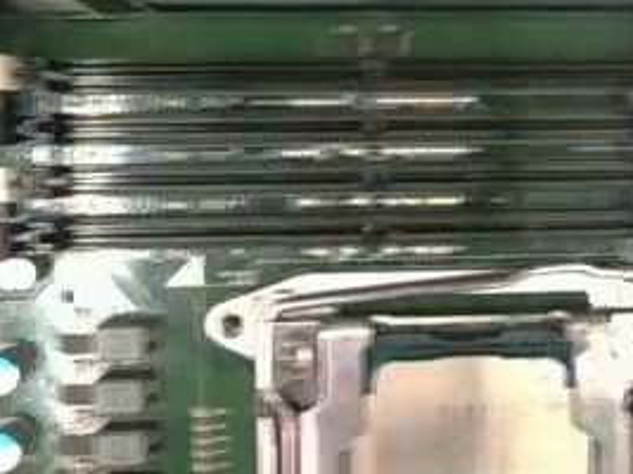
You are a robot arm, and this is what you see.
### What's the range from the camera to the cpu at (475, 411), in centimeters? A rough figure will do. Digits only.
19

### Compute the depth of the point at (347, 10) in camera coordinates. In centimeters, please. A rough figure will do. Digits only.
19

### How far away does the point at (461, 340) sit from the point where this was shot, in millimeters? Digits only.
190

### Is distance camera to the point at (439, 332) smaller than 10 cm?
no

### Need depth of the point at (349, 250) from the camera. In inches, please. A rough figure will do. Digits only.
8

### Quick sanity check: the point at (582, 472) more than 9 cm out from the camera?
yes

